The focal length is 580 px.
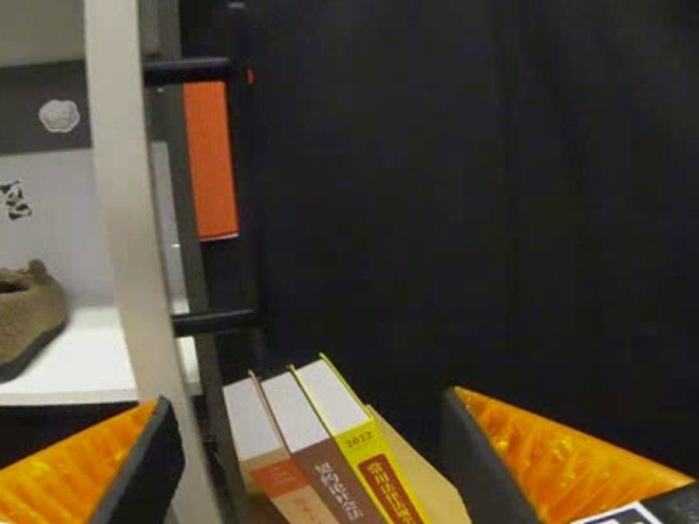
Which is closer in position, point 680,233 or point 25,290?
point 25,290

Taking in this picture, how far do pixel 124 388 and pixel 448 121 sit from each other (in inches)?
31.71

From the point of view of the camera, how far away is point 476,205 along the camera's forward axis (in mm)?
1069

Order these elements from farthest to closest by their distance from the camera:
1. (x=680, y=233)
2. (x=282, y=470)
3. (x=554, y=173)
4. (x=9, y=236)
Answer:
(x=554, y=173) → (x=680, y=233) → (x=9, y=236) → (x=282, y=470)

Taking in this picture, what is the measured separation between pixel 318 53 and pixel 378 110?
0.525 feet

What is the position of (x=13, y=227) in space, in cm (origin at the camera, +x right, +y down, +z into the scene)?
(-43.2, -2.9, 63.1)

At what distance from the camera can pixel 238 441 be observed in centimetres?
51.6

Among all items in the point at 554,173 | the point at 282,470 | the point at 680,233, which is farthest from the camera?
the point at 554,173

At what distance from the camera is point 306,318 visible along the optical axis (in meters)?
1.005

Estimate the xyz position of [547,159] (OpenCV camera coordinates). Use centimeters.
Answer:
(38.8, -20.8, 102.2)

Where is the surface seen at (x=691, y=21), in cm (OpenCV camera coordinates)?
(55.4, -38.3, 68.4)

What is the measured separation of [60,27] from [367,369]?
84.7 centimetres

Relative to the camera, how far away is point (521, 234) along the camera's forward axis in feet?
3.625

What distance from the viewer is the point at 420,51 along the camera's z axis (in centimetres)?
97.5

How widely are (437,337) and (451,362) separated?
77 mm

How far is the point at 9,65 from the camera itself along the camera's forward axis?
57.2cm

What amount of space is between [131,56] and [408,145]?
0.896m

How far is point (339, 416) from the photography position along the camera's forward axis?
1.790 feet

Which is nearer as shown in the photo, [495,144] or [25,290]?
[25,290]

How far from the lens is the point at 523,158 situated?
1065 millimetres

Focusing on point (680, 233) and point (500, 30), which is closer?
point (680, 233)

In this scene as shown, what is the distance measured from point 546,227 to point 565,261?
0.276ft

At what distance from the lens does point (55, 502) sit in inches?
3.90
